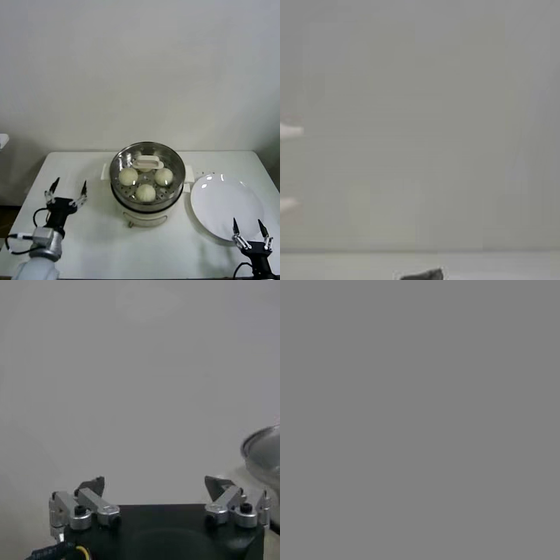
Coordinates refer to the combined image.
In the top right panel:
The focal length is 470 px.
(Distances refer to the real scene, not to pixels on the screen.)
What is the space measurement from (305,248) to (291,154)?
137 mm

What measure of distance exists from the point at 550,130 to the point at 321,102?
32.4cm

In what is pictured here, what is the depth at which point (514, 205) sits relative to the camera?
0.66 meters

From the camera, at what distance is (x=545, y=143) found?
2.135ft

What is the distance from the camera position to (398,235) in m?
0.69

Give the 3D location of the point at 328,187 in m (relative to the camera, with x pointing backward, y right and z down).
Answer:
(-0.698, -0.127, 0.069)

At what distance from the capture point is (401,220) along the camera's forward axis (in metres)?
0.69

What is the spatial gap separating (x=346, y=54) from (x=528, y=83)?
0.25m

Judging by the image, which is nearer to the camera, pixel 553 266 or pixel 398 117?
pixel 553 266

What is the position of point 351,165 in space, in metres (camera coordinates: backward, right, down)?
(-0.691, -0.094, 0.037)

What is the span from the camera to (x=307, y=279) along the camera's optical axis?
58.8cm

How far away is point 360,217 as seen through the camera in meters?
0.69

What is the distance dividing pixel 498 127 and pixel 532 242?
176 millimetres

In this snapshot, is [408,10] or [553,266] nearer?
[553,266]

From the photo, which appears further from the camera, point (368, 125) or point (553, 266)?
point (368, 125)

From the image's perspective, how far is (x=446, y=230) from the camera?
67.9 centimetres

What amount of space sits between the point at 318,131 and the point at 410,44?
0.18 m

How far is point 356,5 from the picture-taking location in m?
0.68

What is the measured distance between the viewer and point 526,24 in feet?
2.11

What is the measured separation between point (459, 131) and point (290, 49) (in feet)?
0.84

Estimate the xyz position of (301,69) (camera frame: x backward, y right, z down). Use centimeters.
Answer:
(-69.4, -15.8, -9.5)
